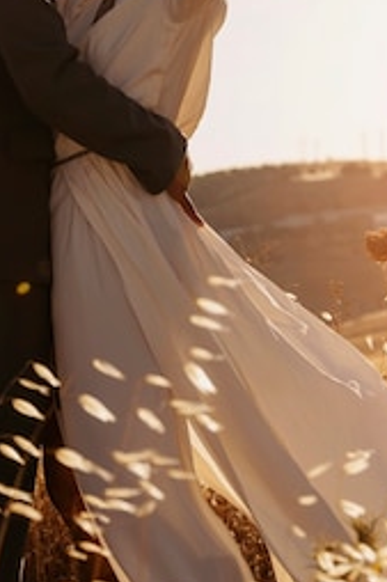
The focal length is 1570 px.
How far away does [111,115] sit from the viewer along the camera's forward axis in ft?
10.8

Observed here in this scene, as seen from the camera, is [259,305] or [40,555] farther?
[40,555]

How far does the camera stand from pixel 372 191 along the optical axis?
5685 cm

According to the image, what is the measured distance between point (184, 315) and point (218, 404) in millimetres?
207

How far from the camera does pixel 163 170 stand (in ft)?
11.2

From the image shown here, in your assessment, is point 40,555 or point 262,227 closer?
point 40,555

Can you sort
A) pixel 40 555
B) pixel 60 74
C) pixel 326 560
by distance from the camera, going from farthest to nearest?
pixel 40 555
pixel 60 74
pixel 326 560

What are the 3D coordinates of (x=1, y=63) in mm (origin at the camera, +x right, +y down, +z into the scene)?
(-425, -503, 3427)

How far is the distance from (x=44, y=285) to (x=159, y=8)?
0.67m

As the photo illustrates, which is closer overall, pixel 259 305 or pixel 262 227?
pixel 259 305

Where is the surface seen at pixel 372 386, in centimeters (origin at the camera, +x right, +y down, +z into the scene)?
(40, 21, 357)

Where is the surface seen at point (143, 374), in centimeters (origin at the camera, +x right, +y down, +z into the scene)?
(-11, 18, 344)

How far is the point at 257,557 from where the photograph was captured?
5.14 metres

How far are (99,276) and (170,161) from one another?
0.30 m

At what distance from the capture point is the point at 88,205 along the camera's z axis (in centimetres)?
346

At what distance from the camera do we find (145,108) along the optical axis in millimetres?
3367

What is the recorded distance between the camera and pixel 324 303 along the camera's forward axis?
39.0 meters

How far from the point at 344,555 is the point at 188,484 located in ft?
3.51

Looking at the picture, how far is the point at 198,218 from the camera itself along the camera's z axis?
353cm

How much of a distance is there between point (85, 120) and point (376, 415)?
0.93m

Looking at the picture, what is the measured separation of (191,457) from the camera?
11.5 feet

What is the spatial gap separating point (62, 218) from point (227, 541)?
79cm

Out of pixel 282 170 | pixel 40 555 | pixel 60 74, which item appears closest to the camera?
pixel 60 74
